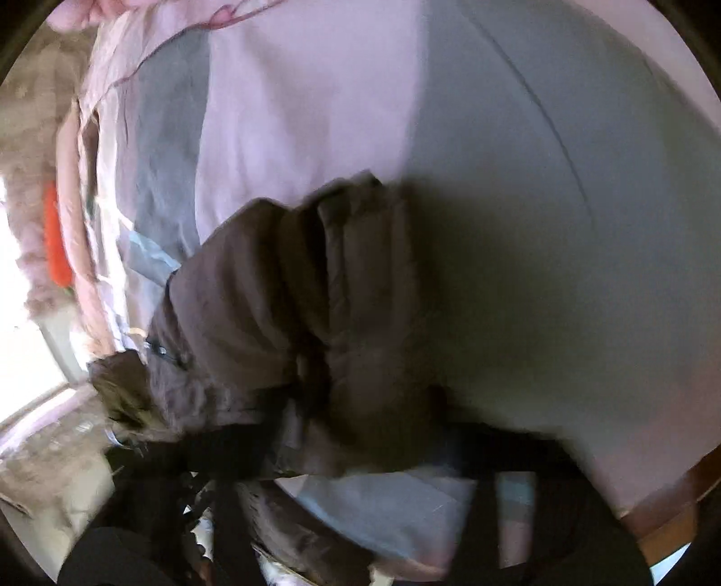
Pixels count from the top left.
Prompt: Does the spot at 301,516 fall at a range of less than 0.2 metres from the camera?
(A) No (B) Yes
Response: (A)

